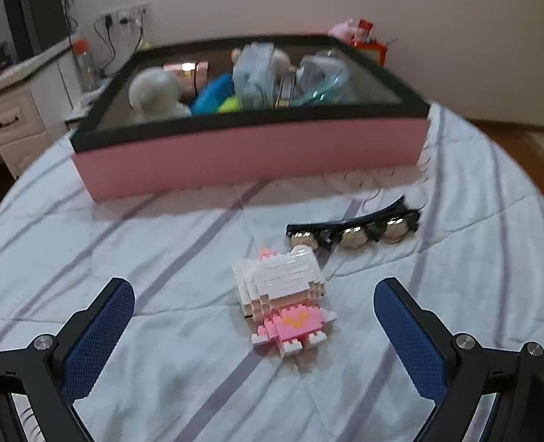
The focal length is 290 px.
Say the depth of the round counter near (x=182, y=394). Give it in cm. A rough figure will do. 11 cm
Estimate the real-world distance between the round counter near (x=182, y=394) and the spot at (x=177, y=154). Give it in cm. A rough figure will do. 15 cm
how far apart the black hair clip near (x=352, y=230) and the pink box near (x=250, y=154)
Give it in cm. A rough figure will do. 9 cm
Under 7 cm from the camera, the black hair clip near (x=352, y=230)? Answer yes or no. no
